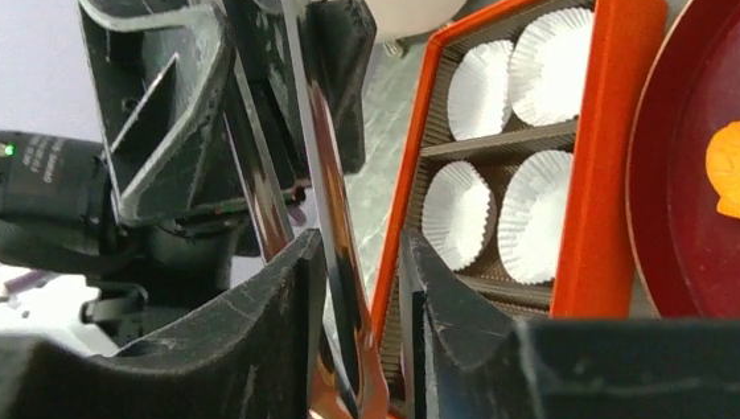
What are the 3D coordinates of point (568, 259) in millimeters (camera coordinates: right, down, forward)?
(109, 27, 313)

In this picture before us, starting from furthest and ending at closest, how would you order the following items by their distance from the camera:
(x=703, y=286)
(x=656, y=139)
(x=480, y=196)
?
(x=480, y=196)
(x=656, y=139)
(x=703, y=286)

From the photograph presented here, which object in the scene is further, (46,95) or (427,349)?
(46,95)

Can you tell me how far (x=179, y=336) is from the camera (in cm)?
8.0

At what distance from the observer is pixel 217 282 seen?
0.32 metres

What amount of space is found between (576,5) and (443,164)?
168 millimetres

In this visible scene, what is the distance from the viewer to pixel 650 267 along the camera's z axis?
0.30 metres

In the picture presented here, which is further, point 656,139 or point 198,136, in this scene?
point 656,139

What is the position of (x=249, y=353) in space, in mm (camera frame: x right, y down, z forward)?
(-15, 18, 73)

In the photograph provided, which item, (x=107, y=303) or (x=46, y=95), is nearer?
(x=107, y=303)

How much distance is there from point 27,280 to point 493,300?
0.29 metres

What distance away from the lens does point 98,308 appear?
313 millimetres

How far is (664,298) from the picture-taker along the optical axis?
294 mm

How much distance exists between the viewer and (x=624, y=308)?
333 mm

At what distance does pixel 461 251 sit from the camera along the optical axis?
459 mm

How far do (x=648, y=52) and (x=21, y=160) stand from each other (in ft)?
1.14

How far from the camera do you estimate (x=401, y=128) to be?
2.101 ft

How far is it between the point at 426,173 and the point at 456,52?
4.50 inches

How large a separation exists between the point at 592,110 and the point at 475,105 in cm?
17.2

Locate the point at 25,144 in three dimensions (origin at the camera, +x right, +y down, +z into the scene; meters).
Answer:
(-0.151, -0.029, 0.253)

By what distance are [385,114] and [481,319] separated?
61.5cm

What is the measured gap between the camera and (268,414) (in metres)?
0.09

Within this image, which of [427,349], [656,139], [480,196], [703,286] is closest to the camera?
[427,349]
